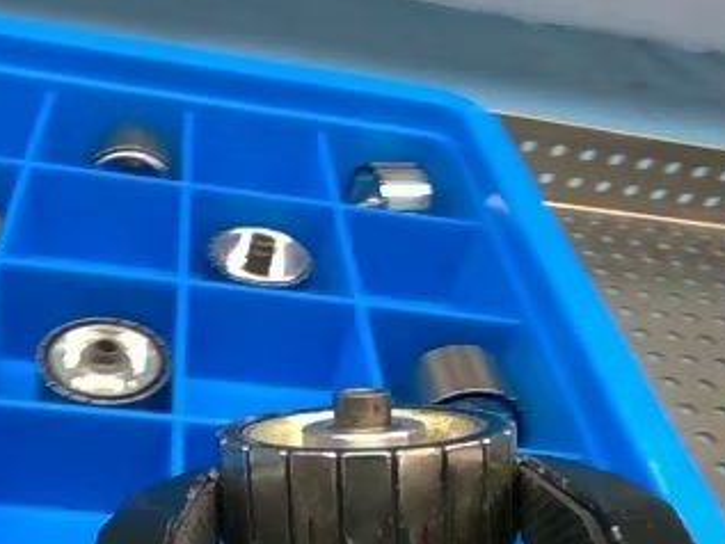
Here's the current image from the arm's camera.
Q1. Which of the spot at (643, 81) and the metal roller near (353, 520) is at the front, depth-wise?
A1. metal roller near (353, 520)

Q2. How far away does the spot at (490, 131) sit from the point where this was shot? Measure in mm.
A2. 325

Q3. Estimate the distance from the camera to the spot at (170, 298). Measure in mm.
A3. 242

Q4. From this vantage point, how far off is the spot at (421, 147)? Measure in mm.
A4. 337

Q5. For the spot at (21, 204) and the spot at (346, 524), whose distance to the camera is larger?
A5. spot at (21, 204)

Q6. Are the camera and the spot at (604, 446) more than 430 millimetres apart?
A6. No

